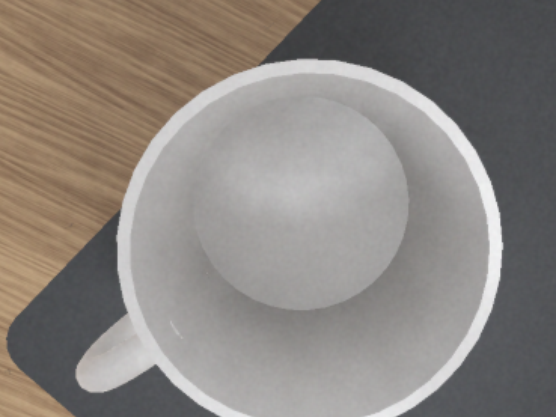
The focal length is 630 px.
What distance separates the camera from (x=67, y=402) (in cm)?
26.3

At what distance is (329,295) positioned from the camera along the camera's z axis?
0.252 meters

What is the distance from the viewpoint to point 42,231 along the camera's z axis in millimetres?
255

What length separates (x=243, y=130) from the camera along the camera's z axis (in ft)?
0.802

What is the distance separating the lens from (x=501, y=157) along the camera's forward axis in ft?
0.814

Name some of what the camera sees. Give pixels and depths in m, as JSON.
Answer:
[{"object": "mug", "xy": [303, 252], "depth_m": 0.250}]

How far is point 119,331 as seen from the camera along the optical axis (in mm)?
212

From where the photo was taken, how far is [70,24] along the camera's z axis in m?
0.245

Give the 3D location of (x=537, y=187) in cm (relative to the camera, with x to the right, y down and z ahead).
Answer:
(10.5, -0.9, 24.9)

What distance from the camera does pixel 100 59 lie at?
0.246m
